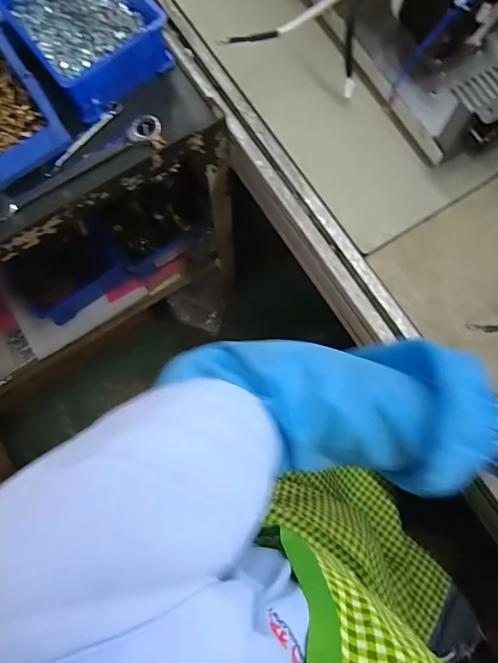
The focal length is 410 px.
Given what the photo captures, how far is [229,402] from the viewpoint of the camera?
0.25 m

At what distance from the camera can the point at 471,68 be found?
1.751 feet

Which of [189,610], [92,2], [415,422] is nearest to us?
[189,610]

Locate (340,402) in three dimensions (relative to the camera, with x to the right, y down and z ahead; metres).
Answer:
(0.064, 0.050, 0.292)

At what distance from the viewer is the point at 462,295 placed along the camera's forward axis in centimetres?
47.5

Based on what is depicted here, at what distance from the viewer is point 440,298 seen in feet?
1.56

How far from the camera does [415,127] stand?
1.665 ft

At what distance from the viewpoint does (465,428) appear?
0.910ft

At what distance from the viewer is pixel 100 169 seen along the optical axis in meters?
0.50

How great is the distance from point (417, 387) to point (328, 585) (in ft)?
0.47

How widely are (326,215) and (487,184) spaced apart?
0.19m

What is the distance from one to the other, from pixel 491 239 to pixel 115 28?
0.52 m

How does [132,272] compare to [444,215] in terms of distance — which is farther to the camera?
[132,272]

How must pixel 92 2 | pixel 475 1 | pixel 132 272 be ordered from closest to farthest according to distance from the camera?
pixel 475 1, pixel 92 2, pixel 132 272

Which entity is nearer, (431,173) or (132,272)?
(431,173)

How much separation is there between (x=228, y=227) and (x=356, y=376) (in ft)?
1.75

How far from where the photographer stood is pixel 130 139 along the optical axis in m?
0.50

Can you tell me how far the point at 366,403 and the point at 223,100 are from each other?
0.45m

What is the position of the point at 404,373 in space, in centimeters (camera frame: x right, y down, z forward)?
(11.2, 3.1, 30.4)

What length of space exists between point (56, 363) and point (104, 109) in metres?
0.57

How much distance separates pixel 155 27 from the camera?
48.0cm

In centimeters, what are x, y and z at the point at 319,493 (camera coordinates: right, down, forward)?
(9.5, 21.8, 55.2)
